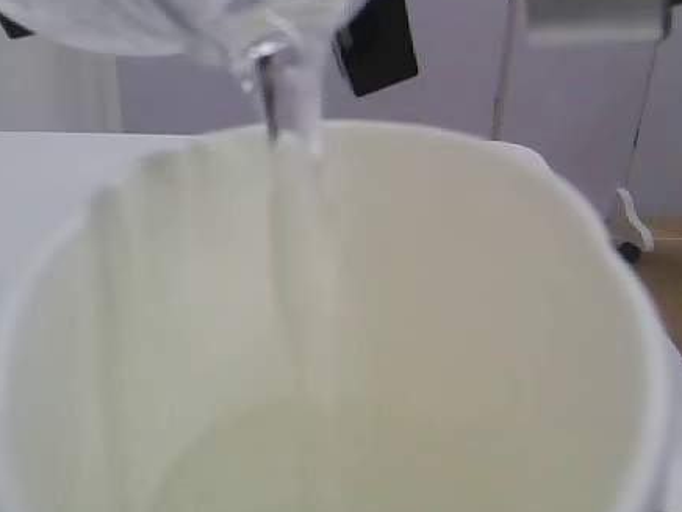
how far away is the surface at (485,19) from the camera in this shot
1.59 m
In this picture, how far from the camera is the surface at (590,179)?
1.82 m
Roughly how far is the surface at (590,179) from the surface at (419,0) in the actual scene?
0.60 m
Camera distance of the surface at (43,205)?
0.40 m
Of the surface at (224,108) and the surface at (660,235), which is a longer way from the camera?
the surface at (660,235)
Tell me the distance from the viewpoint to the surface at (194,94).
1.49 m
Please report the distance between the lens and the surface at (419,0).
1.56 m
